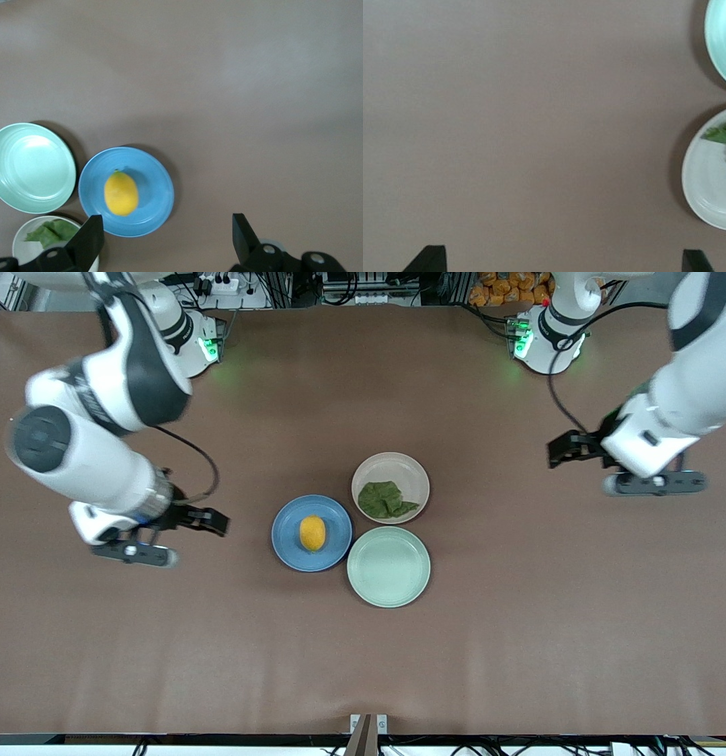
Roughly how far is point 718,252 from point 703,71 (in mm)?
293

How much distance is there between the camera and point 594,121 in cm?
55.0

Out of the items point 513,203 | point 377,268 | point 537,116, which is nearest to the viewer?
point 537,116

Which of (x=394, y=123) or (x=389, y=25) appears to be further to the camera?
(x=394, y=123)

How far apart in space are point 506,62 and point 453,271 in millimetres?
332

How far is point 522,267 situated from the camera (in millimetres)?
629

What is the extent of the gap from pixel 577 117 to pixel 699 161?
18.7cm

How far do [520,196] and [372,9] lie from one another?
0.31m

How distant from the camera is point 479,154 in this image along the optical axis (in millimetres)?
570

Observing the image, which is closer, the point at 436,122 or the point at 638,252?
the point at 436,122

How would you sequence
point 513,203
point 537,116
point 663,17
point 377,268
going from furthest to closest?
point 377,268 → point 513,203 → point 537,116 → point 663,17

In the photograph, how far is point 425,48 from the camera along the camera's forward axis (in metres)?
0.52

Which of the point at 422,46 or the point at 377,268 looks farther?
the point at 377,268

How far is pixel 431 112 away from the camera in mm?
552

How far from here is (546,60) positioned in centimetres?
52.5

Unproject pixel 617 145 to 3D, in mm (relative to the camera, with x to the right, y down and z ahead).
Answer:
(104, 14, 561)

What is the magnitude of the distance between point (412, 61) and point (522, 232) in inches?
11.28

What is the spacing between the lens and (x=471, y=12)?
1.665ft

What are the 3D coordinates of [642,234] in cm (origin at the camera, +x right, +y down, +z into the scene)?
(15.2, 15.1, 60.7)

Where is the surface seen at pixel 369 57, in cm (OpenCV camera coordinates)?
(-22.1, -10.1, 53.0)

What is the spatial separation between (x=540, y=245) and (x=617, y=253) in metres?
0.12

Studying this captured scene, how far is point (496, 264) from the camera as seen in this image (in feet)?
2.06

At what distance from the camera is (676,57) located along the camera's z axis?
0.52m
